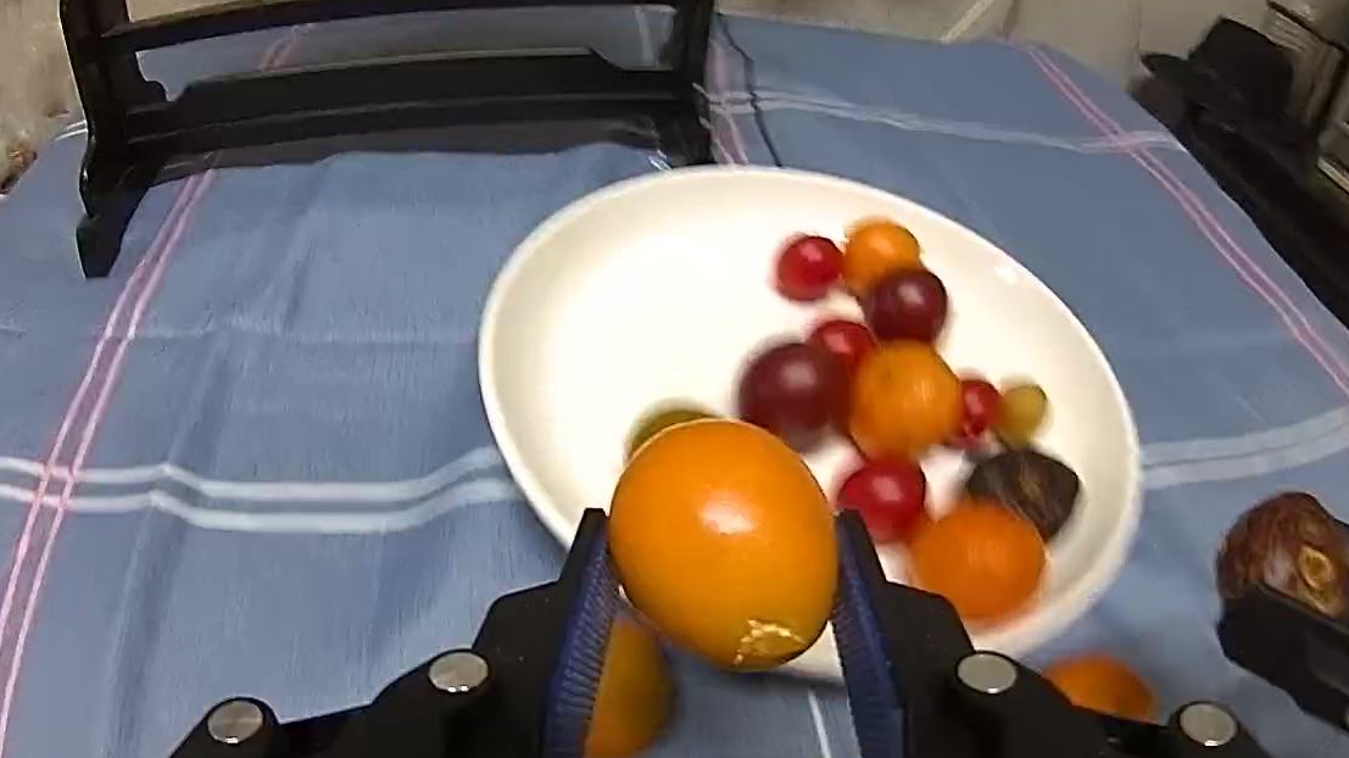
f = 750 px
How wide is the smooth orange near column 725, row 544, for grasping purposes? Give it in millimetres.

33 millimetres

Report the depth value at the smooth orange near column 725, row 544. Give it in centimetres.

9.7 centimetres

